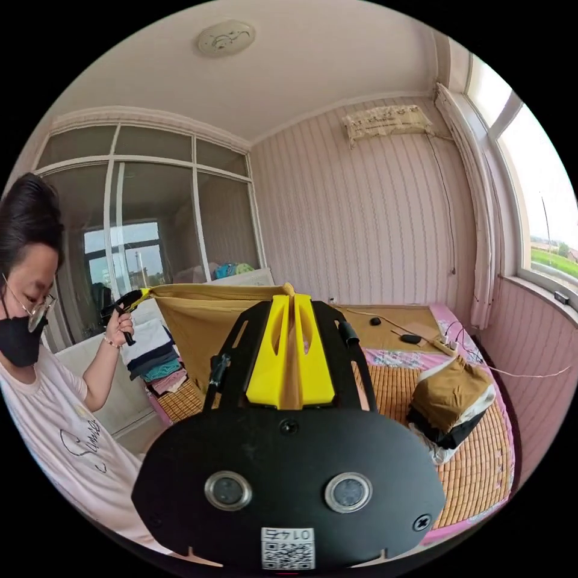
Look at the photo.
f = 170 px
which one is more distant the spot at pixel (353, 300) or the spot at pixel (261, 241)
Answer:
The spot at pixel (261, 241)
Is the spot at pixel (422, 315) nearer the camera than the spot at pixel (241, 273), or is it the reverse?
Answer:
The spot at pixel (422, 315)
Distance of the spot at pixel (241, 273) relative to the spot at pixel (422, 315)?
Answer:
2.03m
Work out how far the spot at pixel (418, 273) is from the camera's viewpoint.
Answer:
1.41m
From the camera, how far is the spot at pixel (316, 222)?
Answer:
1.81m
The spot at pixel (415, 196) is how far from the camera?
Answer:
1.20m
Find the distance between the spot at pixel (316, 222) and the spot at pixel (418, 273).
Answer:
1.24m
